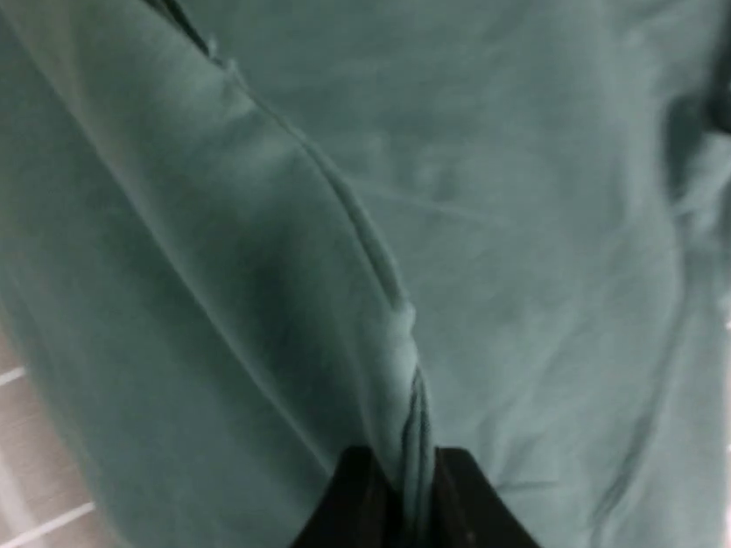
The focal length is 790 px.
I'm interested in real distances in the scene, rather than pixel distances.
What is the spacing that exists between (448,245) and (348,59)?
0.07 metres

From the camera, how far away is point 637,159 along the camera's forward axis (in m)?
0.31

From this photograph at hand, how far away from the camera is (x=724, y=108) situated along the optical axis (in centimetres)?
31.2

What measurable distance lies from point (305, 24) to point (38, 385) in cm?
14.5

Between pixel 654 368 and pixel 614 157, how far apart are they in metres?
0.09

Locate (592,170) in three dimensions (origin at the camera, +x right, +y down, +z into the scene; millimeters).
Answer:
(86, -39, 301)

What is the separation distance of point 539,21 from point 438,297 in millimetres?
106

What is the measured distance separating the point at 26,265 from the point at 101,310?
0.085ft

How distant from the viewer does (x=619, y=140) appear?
0.30 meters

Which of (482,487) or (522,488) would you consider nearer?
(482,487)

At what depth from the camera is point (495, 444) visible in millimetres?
295

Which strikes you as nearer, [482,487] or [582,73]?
[482,487]

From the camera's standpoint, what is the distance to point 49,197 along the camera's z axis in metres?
0.23

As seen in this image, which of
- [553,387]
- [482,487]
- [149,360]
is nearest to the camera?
[482,487]

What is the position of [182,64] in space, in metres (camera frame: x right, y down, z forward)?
(-0.041, -0.047, 0.180)

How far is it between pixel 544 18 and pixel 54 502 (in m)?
0.23

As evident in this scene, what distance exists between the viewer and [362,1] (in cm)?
27.0

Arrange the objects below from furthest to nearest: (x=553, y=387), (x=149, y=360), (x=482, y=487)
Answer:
(x=553, y=387) > (x=149, y=360) > (x=482, y=487)

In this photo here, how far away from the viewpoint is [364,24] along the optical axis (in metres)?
0.27

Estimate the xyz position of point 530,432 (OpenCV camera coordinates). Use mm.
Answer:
(63, 60, 299)

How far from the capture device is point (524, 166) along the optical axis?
0.29 meters

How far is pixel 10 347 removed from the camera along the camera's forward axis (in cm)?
24.6
